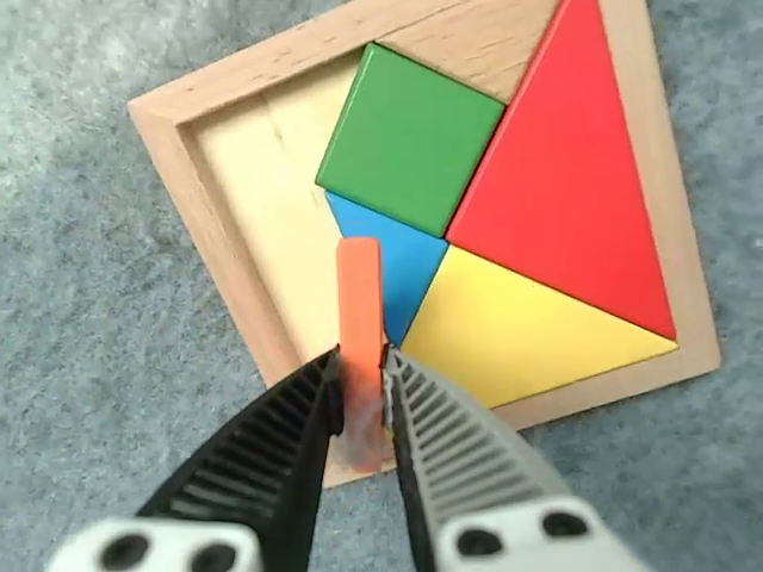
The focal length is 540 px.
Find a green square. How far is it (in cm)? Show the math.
Pixel: (414, 130)
Edges: (374, 208), (437, 73)
Apparent span = √((437 - 374)² + (208 - 73)²) = 149 px
Physical span ≈ 3.4 cm
Depth = focal length × physical span / apparent span = 540 × 3.4 / 149 = 12.3 cm
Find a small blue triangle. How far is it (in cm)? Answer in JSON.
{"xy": [411, 253], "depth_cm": 13.8}
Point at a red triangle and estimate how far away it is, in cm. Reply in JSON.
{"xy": [552, 209], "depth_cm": 13.3}
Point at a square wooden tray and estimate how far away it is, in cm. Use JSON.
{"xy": [234, 134], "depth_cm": 13.8}
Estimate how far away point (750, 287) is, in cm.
14.7
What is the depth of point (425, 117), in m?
0.127
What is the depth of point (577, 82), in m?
0.123
